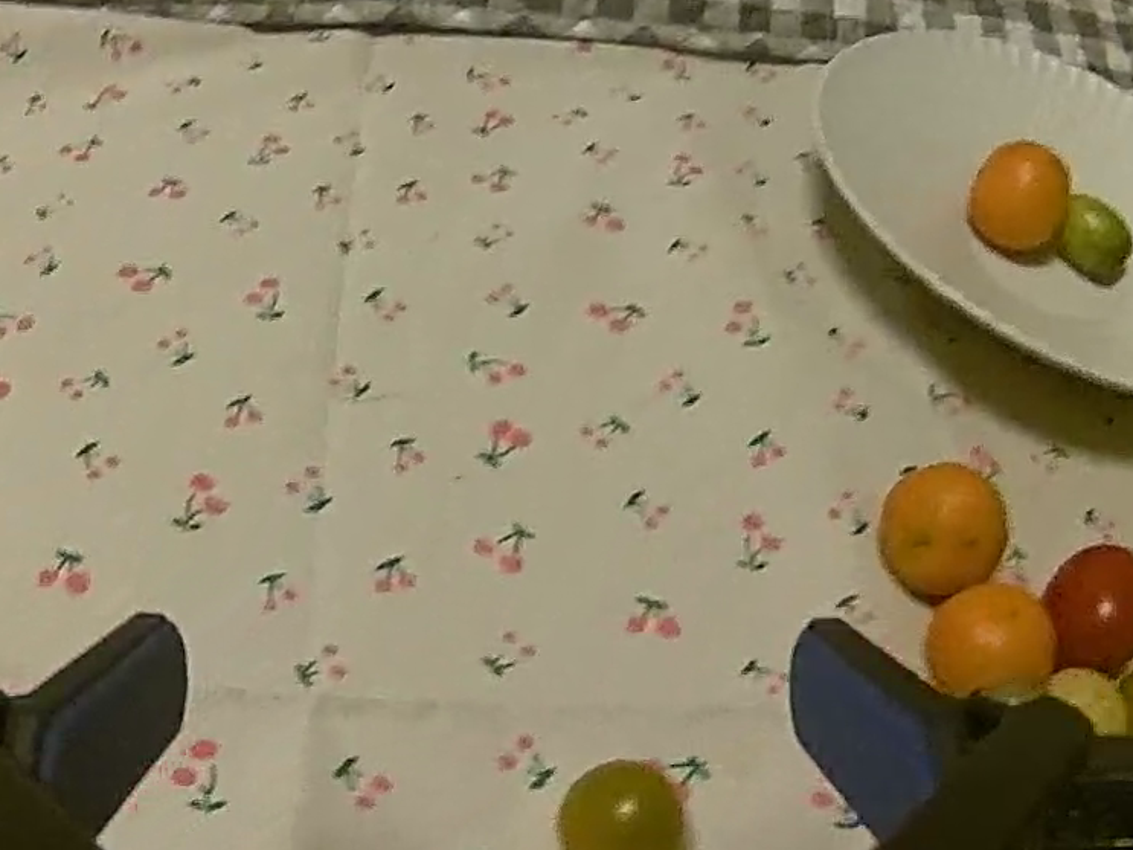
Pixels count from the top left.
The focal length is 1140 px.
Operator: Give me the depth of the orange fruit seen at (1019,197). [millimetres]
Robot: 384
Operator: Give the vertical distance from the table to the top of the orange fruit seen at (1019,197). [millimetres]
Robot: 39
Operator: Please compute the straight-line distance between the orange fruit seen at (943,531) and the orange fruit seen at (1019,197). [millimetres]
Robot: 168
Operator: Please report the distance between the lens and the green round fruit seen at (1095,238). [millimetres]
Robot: 386
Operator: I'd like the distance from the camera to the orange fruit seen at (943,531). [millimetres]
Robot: 279
